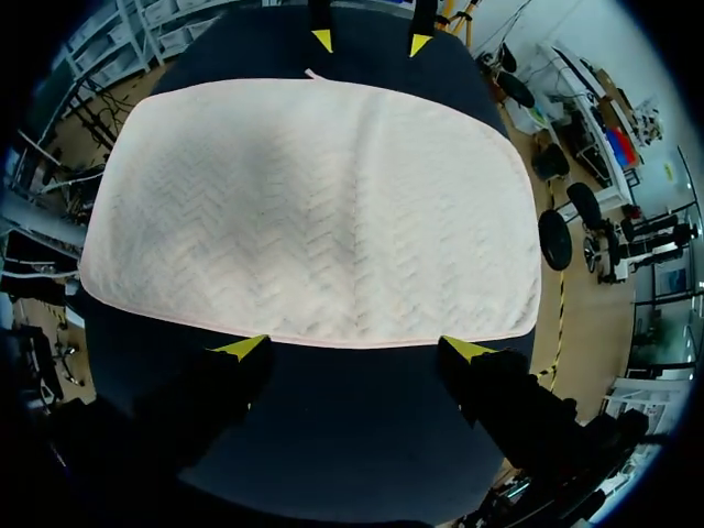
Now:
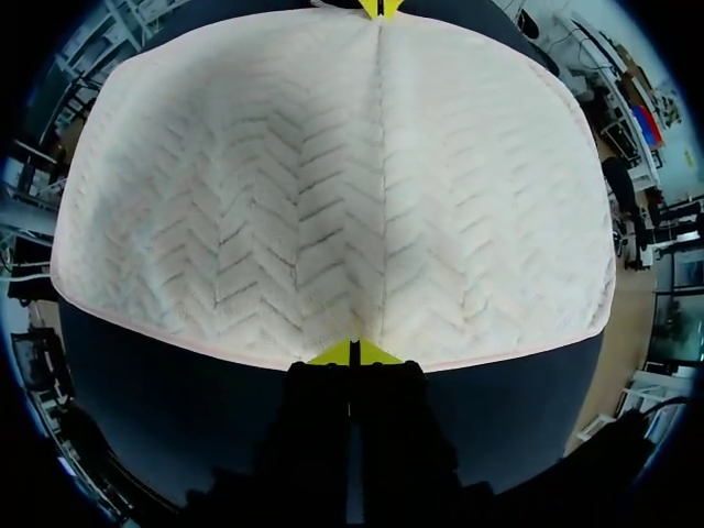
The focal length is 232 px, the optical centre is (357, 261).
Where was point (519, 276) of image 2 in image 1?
[441, 291]
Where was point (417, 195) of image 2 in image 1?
[370, 236]
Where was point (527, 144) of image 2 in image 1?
[464, 194]
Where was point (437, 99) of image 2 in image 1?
[396, 162]
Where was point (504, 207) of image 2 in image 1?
[433, 244]
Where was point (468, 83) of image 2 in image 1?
[425, 144]
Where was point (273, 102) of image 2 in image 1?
[280, 158]
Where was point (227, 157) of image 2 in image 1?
[247, 198]
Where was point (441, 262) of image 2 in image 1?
[382, 279]
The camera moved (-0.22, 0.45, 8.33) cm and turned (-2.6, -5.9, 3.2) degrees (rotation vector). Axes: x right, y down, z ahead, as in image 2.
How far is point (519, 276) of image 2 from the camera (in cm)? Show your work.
Match in image 1: (441, 291)
Lens distortion: too large to triangulate
Estimated depth ≈ 13.0 cm
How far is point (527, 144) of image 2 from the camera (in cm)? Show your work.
Match in image 1: (464, 194)
Lens distortion: too large to triangulate
Estimated depth ≈ 14.0 cm
